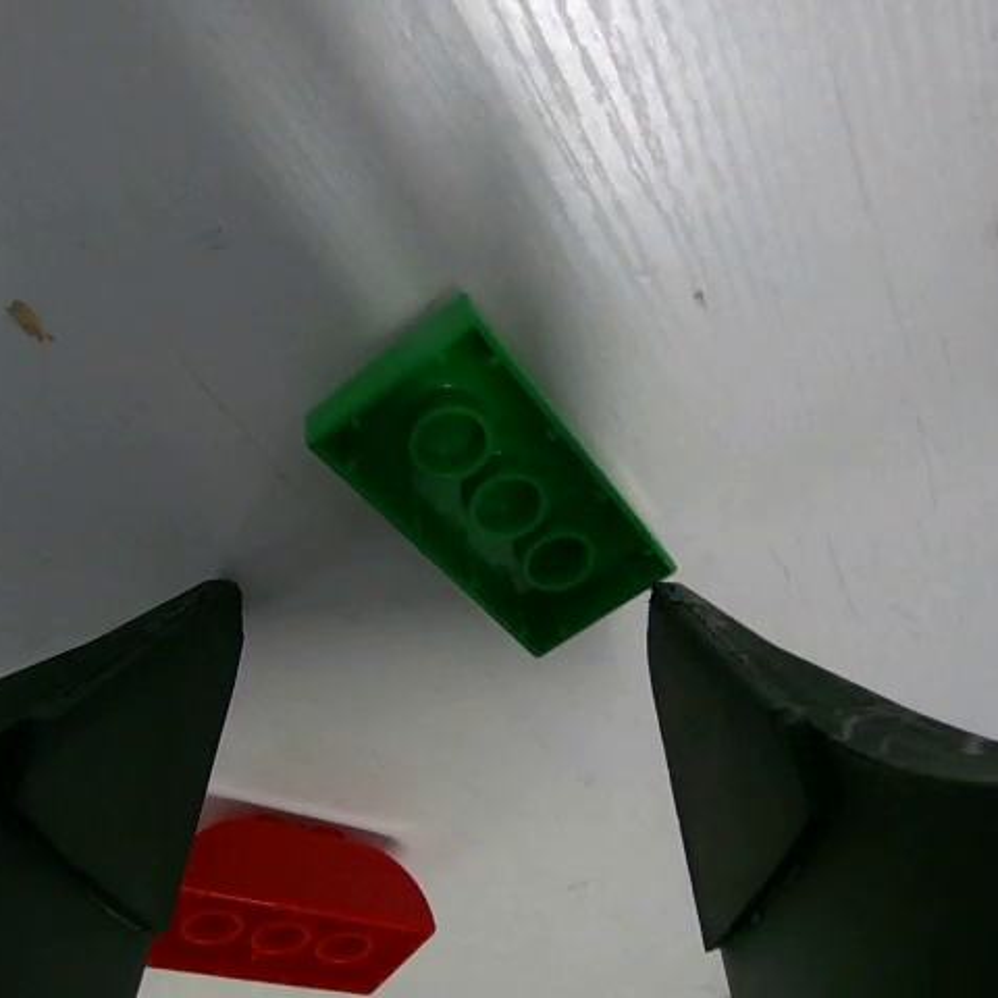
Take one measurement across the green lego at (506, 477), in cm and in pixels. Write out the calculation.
True span ≈ 3.1 cm
Endpoints: (419, 546), (566, 431)
Apparent span = √((566 − 419)² + (546 − 431)²) = 187 px
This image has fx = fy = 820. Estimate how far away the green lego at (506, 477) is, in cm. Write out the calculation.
Distance = focal length × true span / apparent span = 820 × 3.1 / 187 = 13.6 cm
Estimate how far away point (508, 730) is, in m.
0.19
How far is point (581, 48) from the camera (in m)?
0.11
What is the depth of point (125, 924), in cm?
10.2
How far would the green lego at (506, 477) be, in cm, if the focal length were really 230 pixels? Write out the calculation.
Distance = focal length × true span / apparent span = 230 × 3.1 / 187 = 3.8 cm
